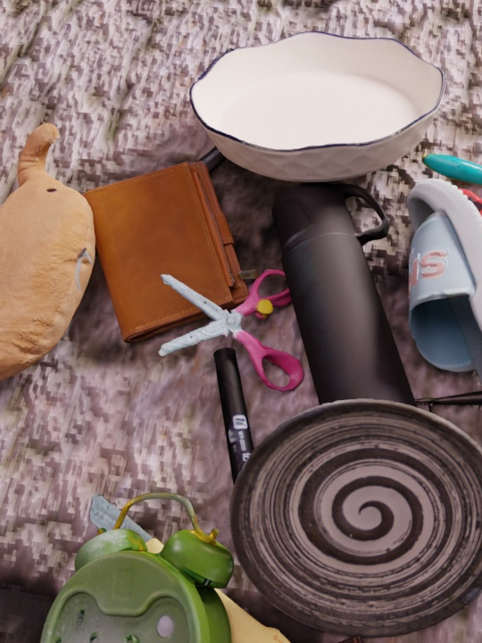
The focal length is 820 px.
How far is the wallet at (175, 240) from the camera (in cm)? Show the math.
Edges: (143, 174), (188, 323)
True size ≈ 12.6 cm
Size in the image = √((188 − 143)² + (323 − 174)²) = 156 px
Depth = focal length × true size ÷ size in the image = 820 × 12.6 ÷ 156 = 66.2 cm
